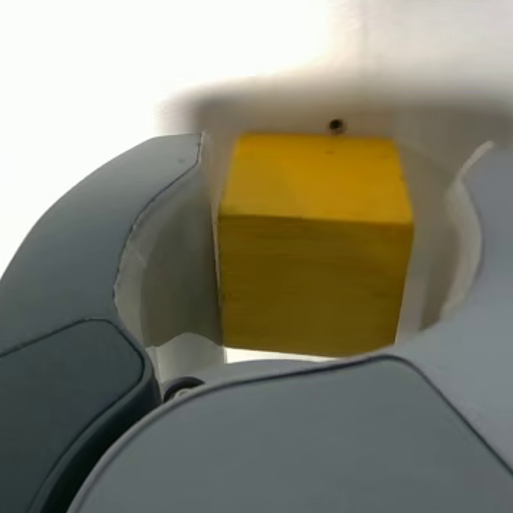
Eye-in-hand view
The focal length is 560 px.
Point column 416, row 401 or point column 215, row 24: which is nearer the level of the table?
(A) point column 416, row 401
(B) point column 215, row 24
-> B
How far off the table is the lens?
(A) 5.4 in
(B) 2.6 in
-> A
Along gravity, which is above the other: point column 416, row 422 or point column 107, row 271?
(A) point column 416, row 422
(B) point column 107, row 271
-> A
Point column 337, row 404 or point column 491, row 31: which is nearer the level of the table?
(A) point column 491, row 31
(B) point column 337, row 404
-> A
